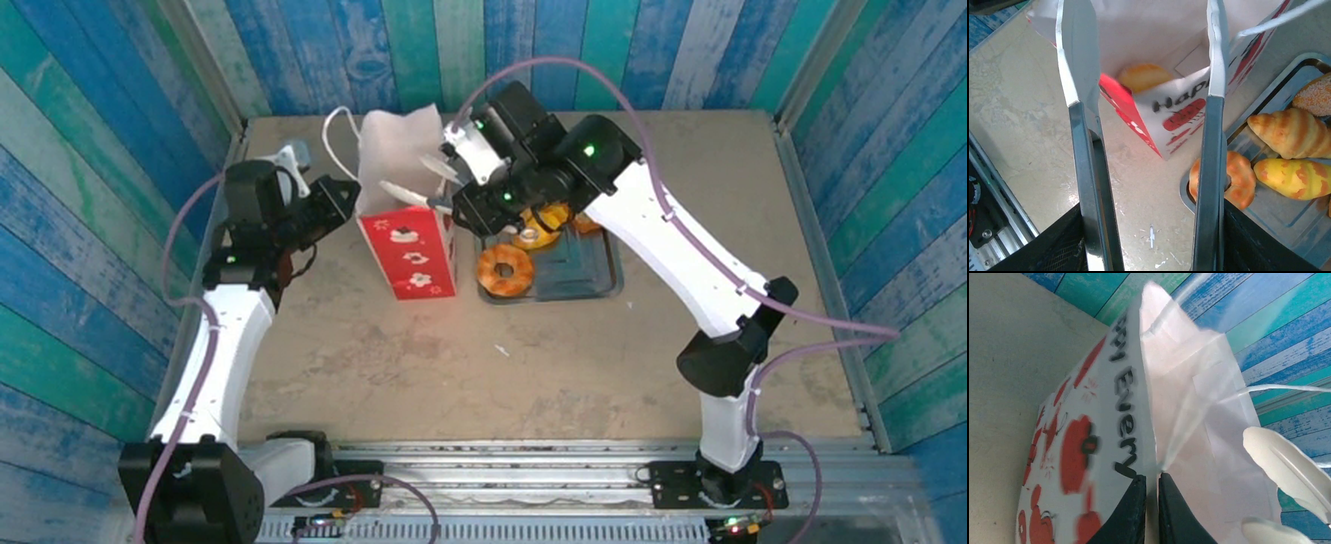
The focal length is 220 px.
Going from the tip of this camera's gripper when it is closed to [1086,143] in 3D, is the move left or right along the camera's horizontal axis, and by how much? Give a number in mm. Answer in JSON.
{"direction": "left", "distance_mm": 26}

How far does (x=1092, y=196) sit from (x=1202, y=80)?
0.329 ft

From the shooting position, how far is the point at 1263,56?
40.2cm

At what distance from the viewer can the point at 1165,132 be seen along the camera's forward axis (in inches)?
8.62

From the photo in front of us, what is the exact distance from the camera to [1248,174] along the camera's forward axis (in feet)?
1.128

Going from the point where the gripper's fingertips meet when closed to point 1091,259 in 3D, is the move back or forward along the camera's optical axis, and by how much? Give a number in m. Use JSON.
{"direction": "back", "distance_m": 0.021}

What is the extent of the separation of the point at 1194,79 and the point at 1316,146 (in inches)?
11.47

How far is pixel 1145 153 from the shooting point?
0.396 meters

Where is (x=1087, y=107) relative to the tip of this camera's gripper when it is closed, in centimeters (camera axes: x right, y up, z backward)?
(-2.9, 4.4, -0.2)

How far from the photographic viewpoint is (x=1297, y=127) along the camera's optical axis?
324 mm

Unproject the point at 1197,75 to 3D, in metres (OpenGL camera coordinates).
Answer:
(0.029, 0.036, -0.135)

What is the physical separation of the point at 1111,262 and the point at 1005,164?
0.438 m

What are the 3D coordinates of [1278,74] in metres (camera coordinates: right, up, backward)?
(0.229, 0.106, -0.392)

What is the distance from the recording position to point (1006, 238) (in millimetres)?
399

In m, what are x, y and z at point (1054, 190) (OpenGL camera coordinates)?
(-0.176, -0.102, -0.404)

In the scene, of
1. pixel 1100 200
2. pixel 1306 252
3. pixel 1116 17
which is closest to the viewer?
pixel 1100 200

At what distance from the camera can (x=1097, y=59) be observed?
12.2cm

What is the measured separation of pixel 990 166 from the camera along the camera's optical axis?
1.409 feet

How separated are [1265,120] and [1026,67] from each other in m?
0.468

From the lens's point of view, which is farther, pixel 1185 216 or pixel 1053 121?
pixel 1053 121

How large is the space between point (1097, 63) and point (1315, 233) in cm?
40.9

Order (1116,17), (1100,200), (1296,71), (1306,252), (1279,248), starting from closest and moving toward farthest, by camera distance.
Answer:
(1279,248) → (1100,200) → (1116,17) → (1306,252) → (1296,71)

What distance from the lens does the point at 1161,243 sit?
36.6cm

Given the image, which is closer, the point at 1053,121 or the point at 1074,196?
the point at 1074,196

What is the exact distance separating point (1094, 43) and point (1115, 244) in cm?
10.2

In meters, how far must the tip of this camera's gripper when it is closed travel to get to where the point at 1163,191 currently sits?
0.293
